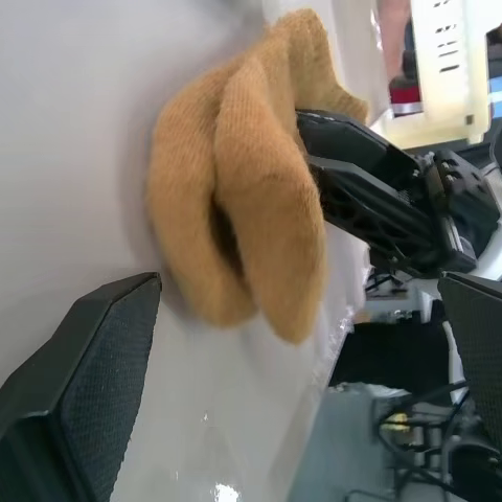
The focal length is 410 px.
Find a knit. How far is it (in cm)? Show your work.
Location: (234, 211)
Opposite edges: (152, 141), (312, 179)
Apparent size = √((312 - 152)² + (179 - 141)²) = 164 px
Physical size ≈ 4.0 cm
Depth = focal length · physical size / apparent size = 410 · 4.0 / 164 = 10.0 cm
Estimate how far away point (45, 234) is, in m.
0.078
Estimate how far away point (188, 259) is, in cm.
10.2
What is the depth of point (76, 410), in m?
0.060
